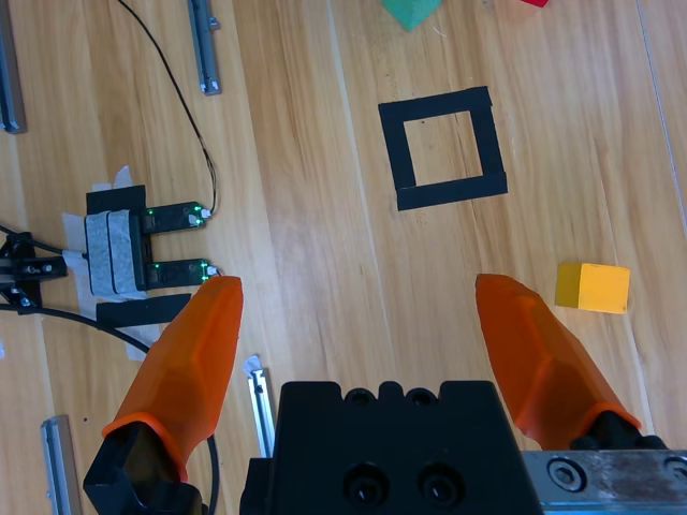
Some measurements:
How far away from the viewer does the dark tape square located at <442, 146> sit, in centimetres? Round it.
Its depth is about 39 centimetres.
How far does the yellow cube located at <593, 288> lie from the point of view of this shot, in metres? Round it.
Roughly 0.34 metres.
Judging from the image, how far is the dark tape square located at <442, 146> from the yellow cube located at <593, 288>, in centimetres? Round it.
Looks like 18 centimetres.
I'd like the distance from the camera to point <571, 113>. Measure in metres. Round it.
I'd estimate 0.39 metres.
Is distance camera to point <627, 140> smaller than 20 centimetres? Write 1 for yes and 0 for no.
0
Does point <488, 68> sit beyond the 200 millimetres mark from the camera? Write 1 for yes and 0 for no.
1
